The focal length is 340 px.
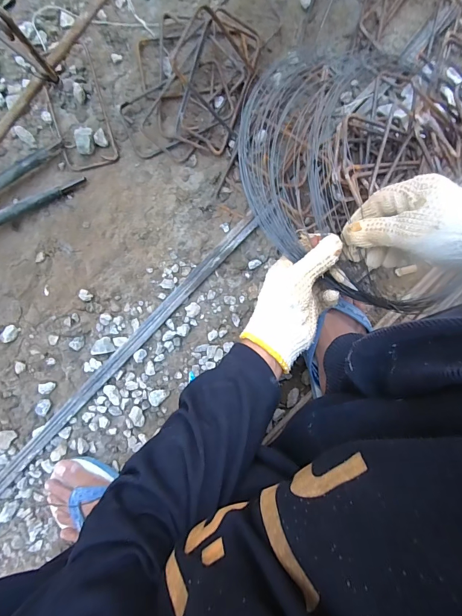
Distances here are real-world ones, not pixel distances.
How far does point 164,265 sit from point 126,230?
0.073 meters

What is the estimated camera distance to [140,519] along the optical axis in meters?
0.251

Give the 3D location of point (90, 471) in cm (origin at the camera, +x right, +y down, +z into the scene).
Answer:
(-20.3, 23.6, 49.3)

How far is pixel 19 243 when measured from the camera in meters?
0.484

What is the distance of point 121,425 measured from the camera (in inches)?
20.53

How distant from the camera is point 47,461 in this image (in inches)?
20.50

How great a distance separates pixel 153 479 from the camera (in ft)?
0.868

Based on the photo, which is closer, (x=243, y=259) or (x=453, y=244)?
(x=453, y=244)

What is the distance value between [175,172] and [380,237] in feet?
0.985

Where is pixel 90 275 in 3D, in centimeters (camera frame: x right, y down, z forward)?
(-20.5, -4.8, 49.8)

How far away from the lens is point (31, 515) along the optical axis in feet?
1.732

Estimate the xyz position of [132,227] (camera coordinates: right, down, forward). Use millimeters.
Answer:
(-142, -116, 491)

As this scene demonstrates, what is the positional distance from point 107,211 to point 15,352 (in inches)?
9.93

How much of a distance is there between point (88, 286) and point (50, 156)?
0.589 feet

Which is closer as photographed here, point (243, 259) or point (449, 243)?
point (449, 243)

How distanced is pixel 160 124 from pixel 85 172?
122 mm

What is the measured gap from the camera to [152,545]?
0.236 meters

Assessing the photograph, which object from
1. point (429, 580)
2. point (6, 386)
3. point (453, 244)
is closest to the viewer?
point (429, 580)

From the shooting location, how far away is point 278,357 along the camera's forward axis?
0.320m

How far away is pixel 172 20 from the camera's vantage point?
43.2cm

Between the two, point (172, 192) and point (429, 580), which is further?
point (172, 192)

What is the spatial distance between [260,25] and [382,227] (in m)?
0.348

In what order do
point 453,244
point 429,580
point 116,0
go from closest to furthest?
point 429,580
point 453,244
point 116,0
